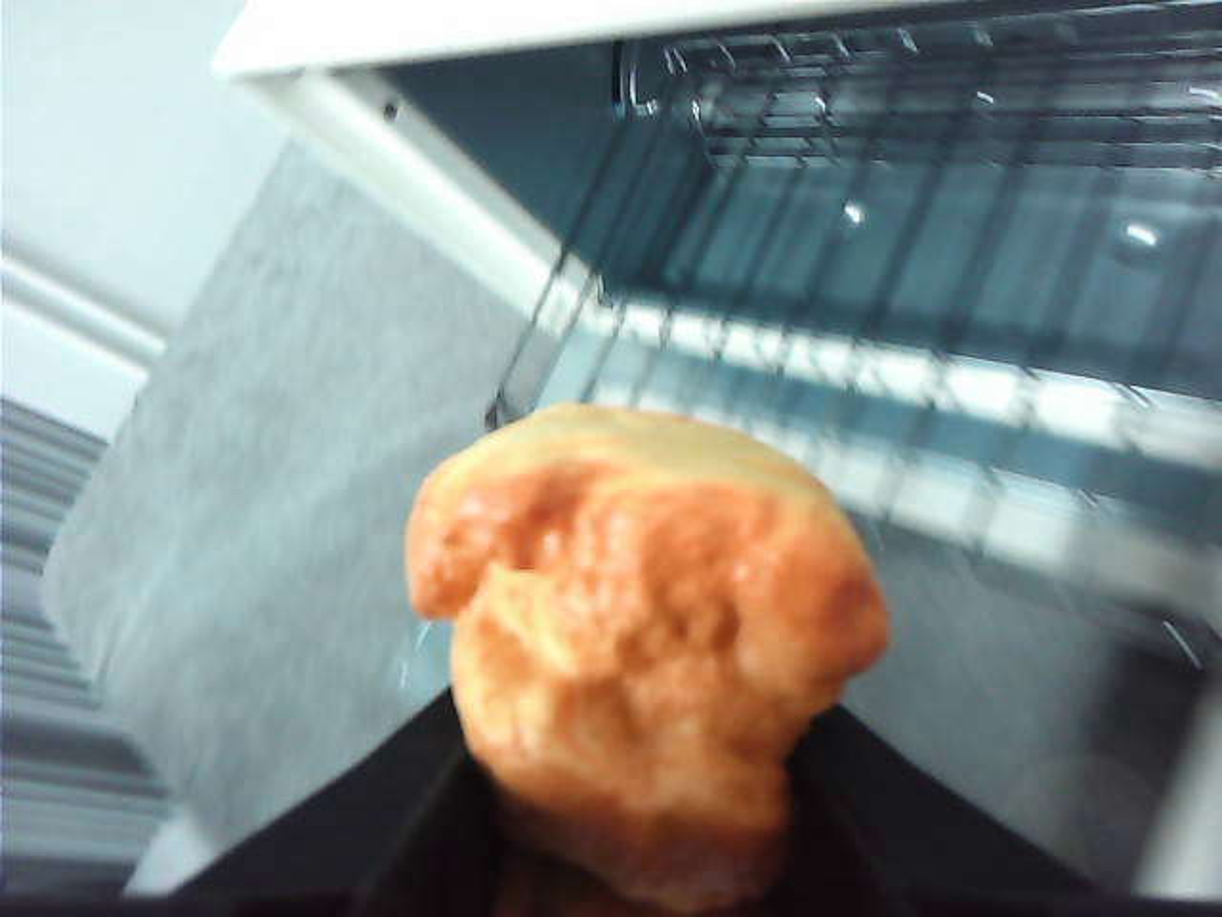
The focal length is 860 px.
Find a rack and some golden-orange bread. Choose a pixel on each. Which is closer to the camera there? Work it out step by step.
Rack: pixel (936, 272), depth ≈ 30.3 cm
Golden-orange bread: pixel (659, 593), depth ≈ 7.9 cm
Compare the depths: 7.9 < 30.3
Closer to the camera: golden-orange bread
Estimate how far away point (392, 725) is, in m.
0.394
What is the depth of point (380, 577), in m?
0.442
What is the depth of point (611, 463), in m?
0.089
